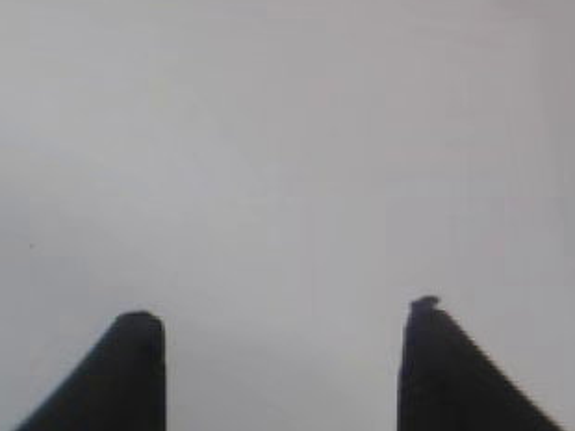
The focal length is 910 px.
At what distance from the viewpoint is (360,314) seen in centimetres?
32.9

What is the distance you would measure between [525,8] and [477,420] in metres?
0.280

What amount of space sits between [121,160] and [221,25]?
0.191 feet

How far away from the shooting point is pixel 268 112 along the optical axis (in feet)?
1.039

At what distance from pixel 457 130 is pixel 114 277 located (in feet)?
0.444

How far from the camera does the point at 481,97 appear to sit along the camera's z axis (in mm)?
340

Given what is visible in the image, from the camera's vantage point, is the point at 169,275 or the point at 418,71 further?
the point at 418,71

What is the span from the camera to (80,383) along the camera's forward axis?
99mm

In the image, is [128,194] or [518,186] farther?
[518,186]

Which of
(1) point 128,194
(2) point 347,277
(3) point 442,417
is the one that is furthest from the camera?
(2) point 347,277

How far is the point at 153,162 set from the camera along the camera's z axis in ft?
1.005

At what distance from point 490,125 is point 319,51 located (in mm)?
72

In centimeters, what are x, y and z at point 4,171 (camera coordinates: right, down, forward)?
(-9.1, -1.4, 29.3)

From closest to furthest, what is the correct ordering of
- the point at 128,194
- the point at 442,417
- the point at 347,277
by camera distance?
the point at 442,417, the point at 128,194, the point at 347,277

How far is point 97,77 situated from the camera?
30.0cm

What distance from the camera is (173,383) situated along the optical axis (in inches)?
12.26

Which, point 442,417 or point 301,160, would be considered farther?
point 301,160

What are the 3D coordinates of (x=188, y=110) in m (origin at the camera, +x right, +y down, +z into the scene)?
(-0.034, -0.036, 0.309)

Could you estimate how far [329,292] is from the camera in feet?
1.069

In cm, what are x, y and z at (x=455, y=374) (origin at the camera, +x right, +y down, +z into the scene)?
(1.8, 1.7, 10.1)

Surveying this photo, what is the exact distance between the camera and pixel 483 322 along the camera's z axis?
34.3cm

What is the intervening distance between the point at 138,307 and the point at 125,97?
0.230 feet
